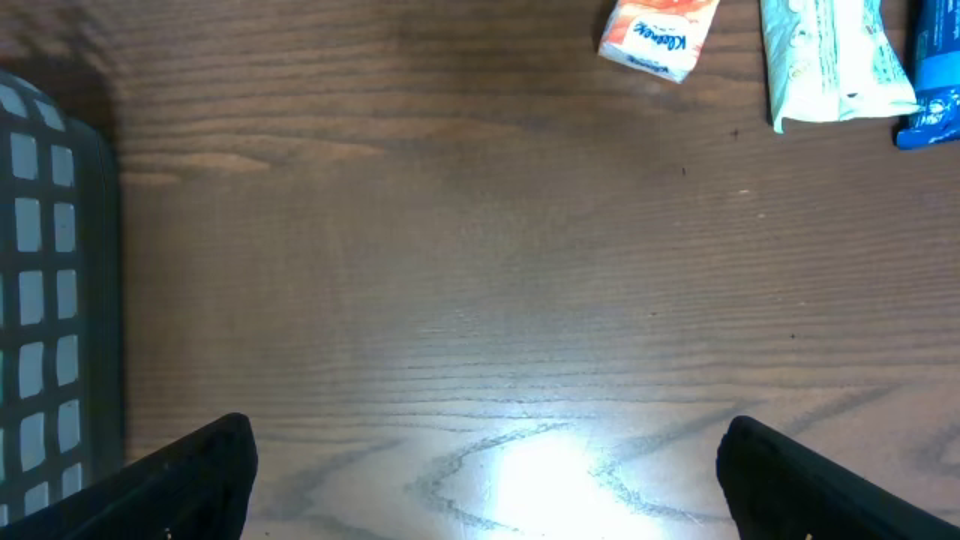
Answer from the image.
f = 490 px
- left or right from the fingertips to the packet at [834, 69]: right
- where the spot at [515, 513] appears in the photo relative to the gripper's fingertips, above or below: below
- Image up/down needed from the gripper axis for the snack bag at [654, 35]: up
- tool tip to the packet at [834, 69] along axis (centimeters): 22.2
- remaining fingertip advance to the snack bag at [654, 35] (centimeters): 22.6
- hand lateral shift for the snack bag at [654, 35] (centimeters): right 9.4
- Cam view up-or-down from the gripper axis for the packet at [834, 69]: up
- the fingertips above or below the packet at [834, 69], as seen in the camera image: below
